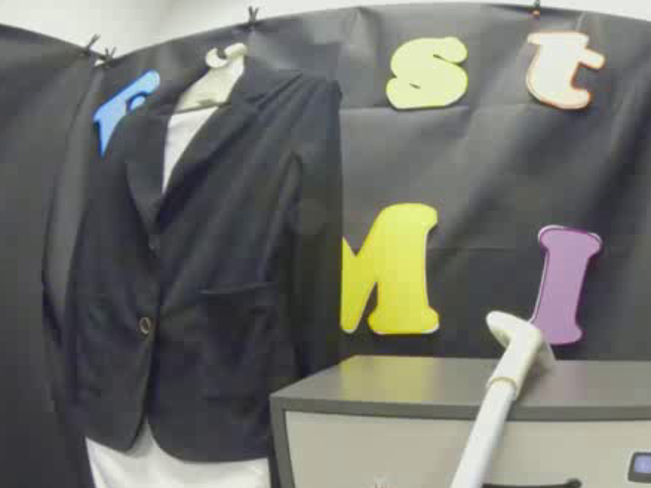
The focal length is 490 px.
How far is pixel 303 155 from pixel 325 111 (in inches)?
3.62

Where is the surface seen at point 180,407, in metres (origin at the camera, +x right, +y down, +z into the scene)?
(-0.218, 0.228, 0.625)

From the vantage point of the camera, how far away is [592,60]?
3.281 ft

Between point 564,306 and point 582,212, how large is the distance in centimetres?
24.3

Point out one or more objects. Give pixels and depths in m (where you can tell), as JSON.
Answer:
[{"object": "dark handle", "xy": [531, 487], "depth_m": 0.397}, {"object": "dark jacket", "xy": [206, 252], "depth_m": 0.648}, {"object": "hanger", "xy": [221, 74]}, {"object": "small dark panel", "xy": [647, 466], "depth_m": 0.358}, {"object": "garment steamer", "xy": [485, 444], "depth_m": 0.377}]

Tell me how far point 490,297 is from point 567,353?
0.230 metres

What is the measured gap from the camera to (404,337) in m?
0.991

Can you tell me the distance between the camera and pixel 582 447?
0.386 metres

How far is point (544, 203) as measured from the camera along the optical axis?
97.1 cm

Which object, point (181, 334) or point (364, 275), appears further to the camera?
point (364, 275)

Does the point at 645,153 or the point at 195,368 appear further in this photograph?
the point at 645,153

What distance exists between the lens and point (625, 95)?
976mm

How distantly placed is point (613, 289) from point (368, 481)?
2.486ft

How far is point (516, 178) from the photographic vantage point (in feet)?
3.271

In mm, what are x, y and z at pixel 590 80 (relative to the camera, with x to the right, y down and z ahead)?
(563, -485, 995)

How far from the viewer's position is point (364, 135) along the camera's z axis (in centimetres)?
111.2

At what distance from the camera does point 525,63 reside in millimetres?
1047

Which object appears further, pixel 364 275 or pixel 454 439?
pixel 364 275
